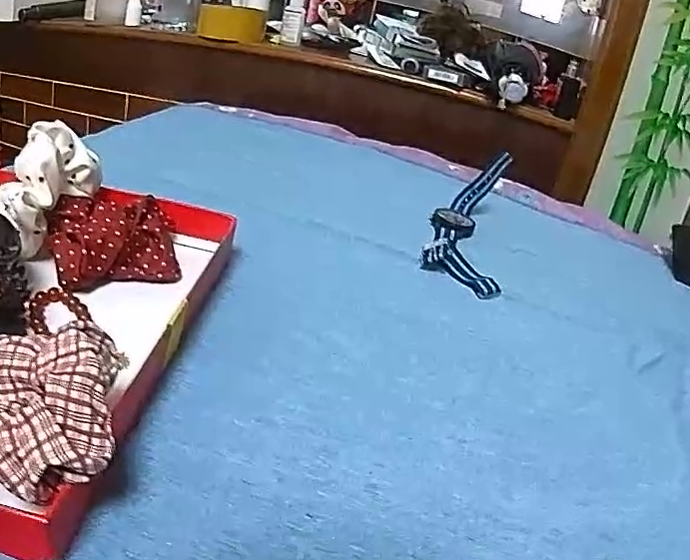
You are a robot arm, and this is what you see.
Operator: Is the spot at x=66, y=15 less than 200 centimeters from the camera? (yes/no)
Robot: Yes.
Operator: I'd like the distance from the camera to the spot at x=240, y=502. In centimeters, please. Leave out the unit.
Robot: 22.6
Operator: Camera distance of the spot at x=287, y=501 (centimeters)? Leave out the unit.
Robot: 23.3
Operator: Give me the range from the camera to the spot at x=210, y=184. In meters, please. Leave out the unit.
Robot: 0.523
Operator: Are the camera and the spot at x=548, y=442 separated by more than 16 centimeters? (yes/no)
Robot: Yes.
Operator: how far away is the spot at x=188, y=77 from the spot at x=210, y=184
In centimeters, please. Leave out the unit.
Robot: 49.6
